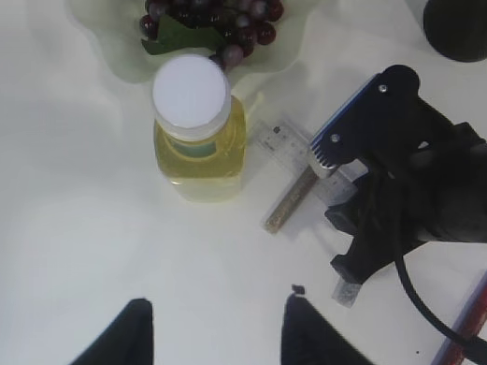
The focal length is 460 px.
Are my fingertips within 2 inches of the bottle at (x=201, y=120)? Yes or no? No.
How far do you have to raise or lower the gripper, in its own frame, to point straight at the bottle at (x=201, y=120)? Up 1.3 inches.
